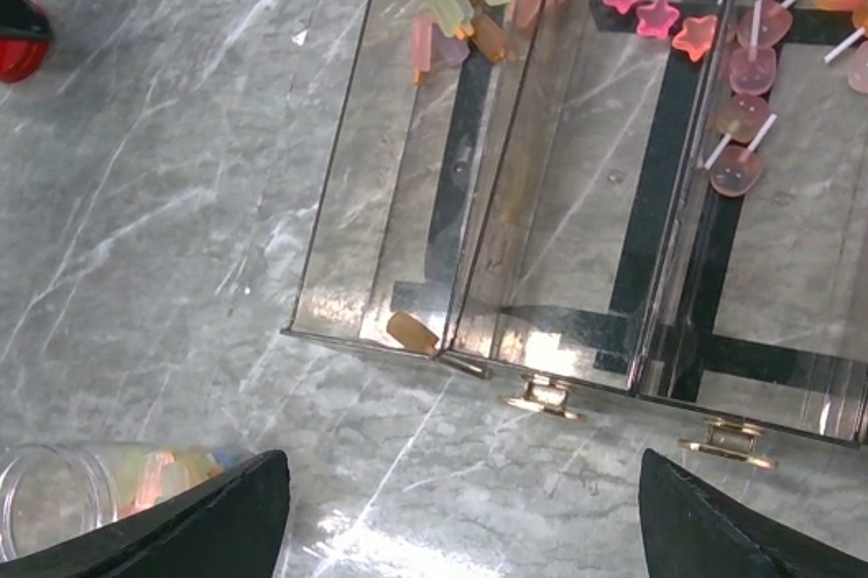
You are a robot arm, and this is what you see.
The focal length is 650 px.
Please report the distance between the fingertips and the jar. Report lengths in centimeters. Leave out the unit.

22.4

